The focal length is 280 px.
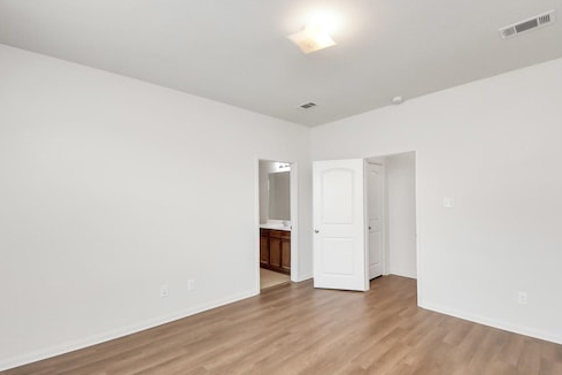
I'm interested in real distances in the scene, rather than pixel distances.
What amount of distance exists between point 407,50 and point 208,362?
3.19 m

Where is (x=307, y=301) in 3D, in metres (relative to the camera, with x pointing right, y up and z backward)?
(0.37, -1.55, -3.72)

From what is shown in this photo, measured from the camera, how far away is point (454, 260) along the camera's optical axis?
3112mm

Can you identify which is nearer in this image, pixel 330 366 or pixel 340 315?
pixel 330 366

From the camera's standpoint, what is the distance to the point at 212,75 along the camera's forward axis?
3.10 metres

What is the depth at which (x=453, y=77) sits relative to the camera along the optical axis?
2960 millimetres

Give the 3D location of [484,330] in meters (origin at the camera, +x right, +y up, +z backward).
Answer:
(2.11, -1.48, -2.67)

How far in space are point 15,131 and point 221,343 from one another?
8.38 feet

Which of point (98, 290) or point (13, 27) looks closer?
point (13, 27)

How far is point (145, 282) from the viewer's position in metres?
3.19

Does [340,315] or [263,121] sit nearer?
[340,315]

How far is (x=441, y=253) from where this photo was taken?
3.23m

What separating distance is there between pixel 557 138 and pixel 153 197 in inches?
162

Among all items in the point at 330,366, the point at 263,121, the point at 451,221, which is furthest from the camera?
the point at 263,121

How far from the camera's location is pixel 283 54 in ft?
8.64

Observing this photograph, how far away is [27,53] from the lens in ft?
8.94

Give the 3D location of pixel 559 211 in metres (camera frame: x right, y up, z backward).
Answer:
(2.60, -0.22, -2.41)

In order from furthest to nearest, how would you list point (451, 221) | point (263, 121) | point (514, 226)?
point (263, 121), point (451, 221), point (514, 226)

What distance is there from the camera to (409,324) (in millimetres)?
2882

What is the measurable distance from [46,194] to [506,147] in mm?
4418

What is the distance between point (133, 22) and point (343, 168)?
9.94 ft

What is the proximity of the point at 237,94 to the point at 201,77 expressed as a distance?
0.55 meters

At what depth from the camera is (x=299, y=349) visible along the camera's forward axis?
99.0 inches
